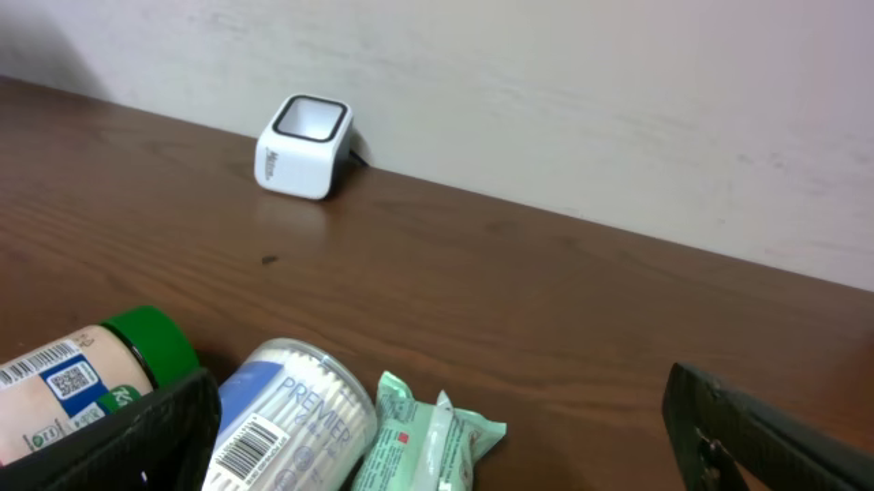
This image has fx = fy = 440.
To back off from the cotton-swab tub at x=298, y=415, should the gripper slide right or left? Answer: right
in the image, relative to the mint wipes pack, is the cotton-swab tub at x=298, y=415 left or right? Answer: left
From the camera's view, to reach the white cube scanner, which way must the mint wipes pack travel horizontally? Answer: left
I need the gripper to get away from the mint wipes pack. In the image, should it go down or up? Answer: up
